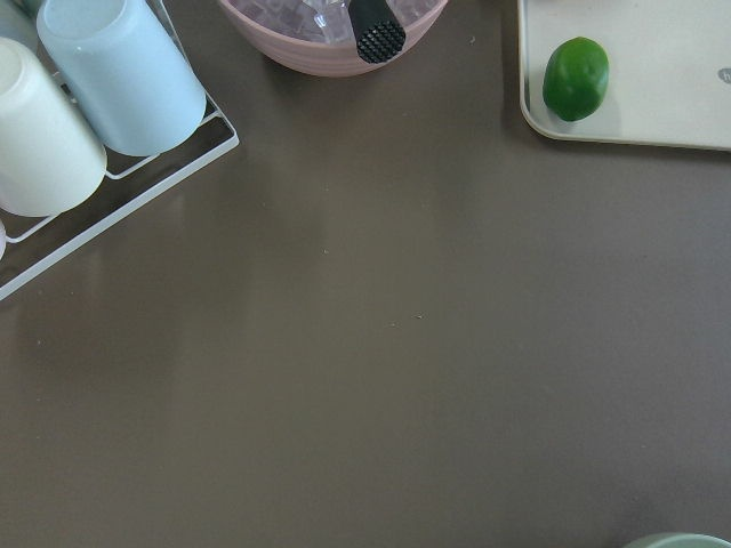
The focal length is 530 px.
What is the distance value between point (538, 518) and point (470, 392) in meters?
0.103

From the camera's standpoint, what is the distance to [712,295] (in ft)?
1.432

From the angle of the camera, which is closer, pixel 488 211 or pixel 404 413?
pixel 404 413

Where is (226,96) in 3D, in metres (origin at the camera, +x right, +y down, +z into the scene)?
(-0.116, -0.150, 0.441)

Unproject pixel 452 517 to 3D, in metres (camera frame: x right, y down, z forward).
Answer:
(0.063, 0.176, 0.388)

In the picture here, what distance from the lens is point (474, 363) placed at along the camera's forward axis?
41.1 cm

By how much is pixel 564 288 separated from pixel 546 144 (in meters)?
0.125

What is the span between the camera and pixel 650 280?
43.5 centimetres

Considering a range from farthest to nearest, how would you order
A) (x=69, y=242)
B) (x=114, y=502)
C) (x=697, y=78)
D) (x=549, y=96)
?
(x=697, y=78)
(x=549, y=96)
(x=69, y=242)
(x=114, y=502)

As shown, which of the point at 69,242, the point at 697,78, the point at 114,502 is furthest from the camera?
the point at 697,78

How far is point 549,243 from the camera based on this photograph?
0.435 m

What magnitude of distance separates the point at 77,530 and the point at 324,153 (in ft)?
1.089

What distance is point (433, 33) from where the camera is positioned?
46.7cm

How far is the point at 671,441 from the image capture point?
41.0cm

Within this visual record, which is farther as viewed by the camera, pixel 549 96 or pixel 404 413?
pixel 549 96

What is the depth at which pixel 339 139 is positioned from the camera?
440mm

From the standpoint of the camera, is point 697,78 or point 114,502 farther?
point 697,78

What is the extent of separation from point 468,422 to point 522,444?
0.044 meters

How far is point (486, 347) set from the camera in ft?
1.360

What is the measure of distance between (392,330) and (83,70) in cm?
26.3

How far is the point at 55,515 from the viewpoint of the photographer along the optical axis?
369mm

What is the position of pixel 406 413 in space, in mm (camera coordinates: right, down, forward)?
(30, 103, 400)

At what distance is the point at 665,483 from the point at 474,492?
148 millimetres
